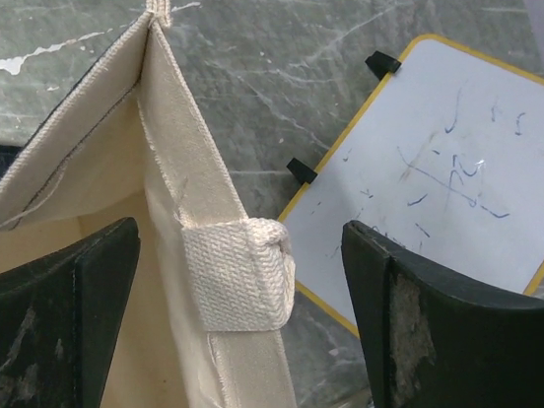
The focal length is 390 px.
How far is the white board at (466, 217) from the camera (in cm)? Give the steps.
Actual span ≈ 20.4 cm
Endpoints: (349, 129), (537, 271)
Apparent span = √((537 − 349)² + (271 − 129)²) = 236 px
Depth = focal length × actual span ÷ apparent span = 390 × 20.4 ÷ 236 = 33.7 cm
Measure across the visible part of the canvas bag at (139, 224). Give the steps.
Actual span ≈ 9.9 cm
Endpoints: (37, 131), (285, 357)
Apparent span = √((285 − 37)² + (357 − 131)²) = 336 px
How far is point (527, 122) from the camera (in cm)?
35.7
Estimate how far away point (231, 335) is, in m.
0.13
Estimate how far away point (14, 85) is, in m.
0.36
